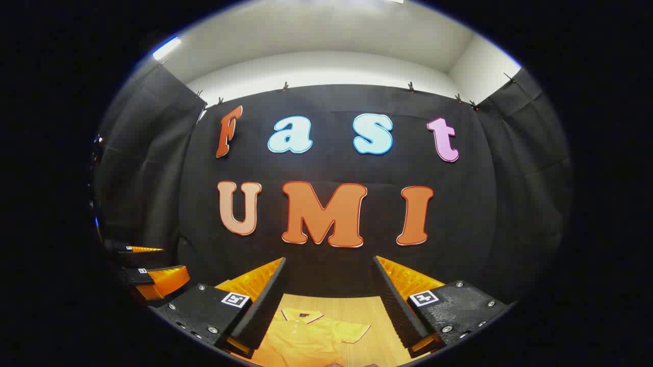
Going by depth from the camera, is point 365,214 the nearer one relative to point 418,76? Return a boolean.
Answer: true
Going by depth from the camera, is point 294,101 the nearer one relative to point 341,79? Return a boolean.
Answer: true
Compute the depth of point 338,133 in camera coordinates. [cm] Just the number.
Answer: 69.5
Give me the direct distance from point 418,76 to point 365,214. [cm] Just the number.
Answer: 121.9
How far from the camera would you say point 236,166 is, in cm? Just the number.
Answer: 70.5
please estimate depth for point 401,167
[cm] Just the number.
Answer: 65.6
